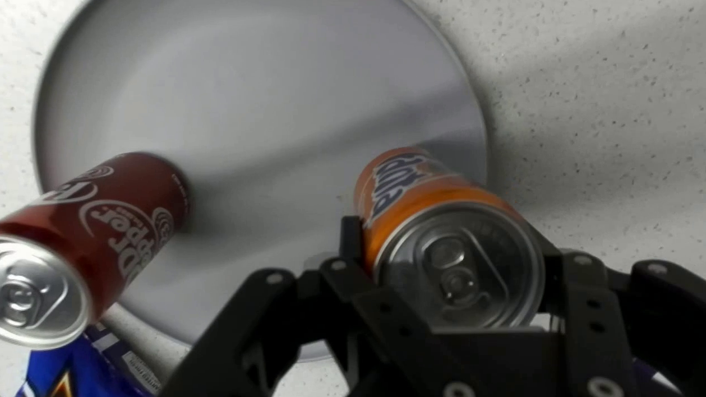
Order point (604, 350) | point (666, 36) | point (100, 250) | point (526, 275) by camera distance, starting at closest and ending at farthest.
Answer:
point (604, 350) < point (526, 275) < point (100, 250) < point (666, 36)

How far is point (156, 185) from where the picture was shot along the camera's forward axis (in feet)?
0.739

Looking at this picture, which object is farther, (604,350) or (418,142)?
(418,142)

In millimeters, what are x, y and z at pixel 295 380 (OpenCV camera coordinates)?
(-45, 145, 328)

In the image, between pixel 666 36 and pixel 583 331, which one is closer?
pixel 583 331

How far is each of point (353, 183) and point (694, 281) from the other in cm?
17.8

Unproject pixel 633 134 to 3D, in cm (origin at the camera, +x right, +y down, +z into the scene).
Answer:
(17.4, -4.0, 25.3)

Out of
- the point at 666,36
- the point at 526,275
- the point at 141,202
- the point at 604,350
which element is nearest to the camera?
the point at 604,350

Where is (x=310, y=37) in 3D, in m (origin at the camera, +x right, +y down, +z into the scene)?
(-0.023, -0.088, 0.224)

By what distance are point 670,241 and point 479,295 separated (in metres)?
0.230

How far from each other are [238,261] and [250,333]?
19.1cm

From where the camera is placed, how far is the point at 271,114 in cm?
24.0

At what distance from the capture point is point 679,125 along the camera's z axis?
251 millimetres

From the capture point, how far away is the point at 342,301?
10.3 cm

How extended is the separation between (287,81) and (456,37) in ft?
0.323

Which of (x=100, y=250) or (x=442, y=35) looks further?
(x=442, y=35)

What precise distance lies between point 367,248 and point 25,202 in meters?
0.245

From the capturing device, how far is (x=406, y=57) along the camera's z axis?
0.225 metres

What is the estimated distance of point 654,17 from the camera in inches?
8.88

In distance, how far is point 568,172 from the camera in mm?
262

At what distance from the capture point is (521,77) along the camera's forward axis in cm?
23.7

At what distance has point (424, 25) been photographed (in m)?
0.215

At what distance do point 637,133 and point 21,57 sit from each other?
363 mm
